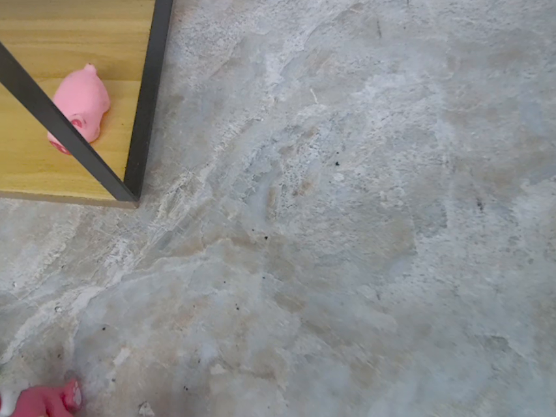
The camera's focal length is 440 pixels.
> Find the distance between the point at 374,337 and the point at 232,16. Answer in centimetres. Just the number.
21.3
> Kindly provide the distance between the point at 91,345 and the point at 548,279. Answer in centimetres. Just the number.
24.3
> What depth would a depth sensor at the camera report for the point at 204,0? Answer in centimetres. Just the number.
30.4
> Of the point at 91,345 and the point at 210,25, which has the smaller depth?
point at 91,345
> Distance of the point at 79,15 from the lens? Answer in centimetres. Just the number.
29.0
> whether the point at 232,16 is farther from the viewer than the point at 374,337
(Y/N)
Y
